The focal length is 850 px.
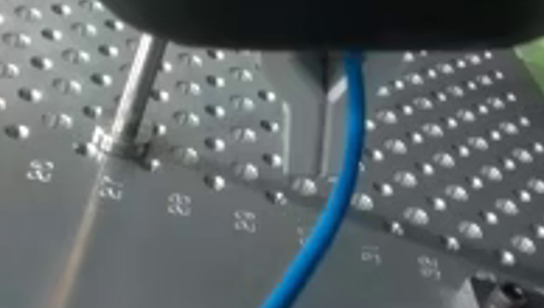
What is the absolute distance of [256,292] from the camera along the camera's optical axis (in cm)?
22.7

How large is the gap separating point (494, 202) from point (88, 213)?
0.500ft

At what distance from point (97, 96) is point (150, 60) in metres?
0.04

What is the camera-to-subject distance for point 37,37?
290 mm

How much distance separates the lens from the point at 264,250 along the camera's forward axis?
24.3 cm

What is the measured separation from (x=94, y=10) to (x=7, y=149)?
0.10 meters

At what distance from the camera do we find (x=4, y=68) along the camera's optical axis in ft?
0.89

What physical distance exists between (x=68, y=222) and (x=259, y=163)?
0.240 feet

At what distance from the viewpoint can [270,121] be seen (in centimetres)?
29.9

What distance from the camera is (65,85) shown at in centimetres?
27.5

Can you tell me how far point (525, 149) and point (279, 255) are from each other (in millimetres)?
153

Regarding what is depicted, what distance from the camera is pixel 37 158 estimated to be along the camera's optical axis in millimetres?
240

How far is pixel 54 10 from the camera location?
312 millimetres

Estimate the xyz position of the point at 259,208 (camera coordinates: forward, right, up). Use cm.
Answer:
(25.7, -0.4, -1.6)

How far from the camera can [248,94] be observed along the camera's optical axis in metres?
0.31

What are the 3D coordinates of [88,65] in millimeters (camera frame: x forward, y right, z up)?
(286, -62, 30)

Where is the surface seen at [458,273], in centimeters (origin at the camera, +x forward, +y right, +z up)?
(26.8, 5.8, -3.7)
